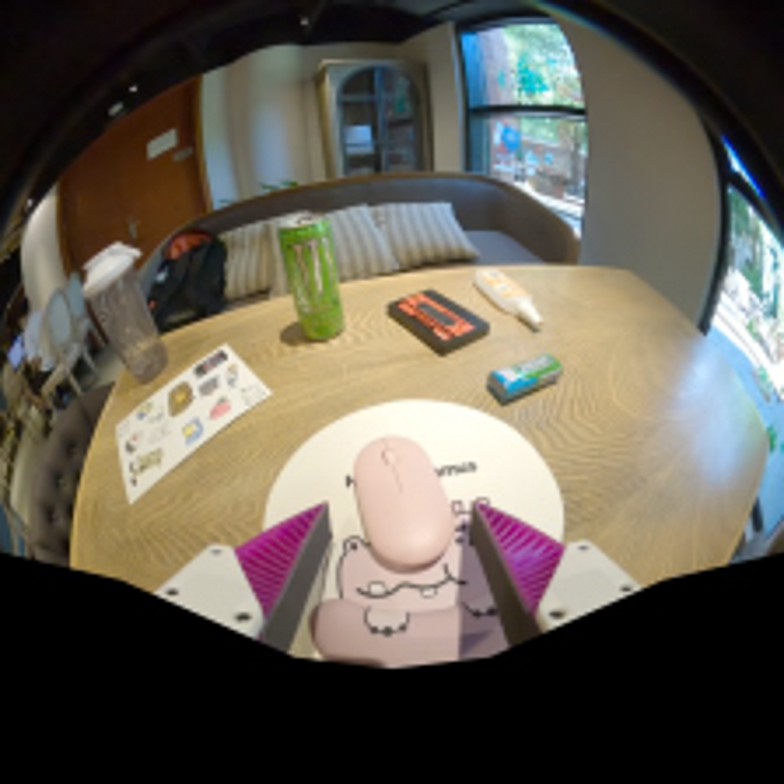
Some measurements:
**After exchanging the positions of the pale pink computer mouse at x=404, y=505 and the green can at x=306, y=239, would the camera see the green can at x=306, y=239 as the more distant of the two?**
no

**Assuming identical actual sizes, which would cover fewer pixels: the pale pink computer mouse at x=404, y=505 or the green can at x=306, y=239?**
the green can

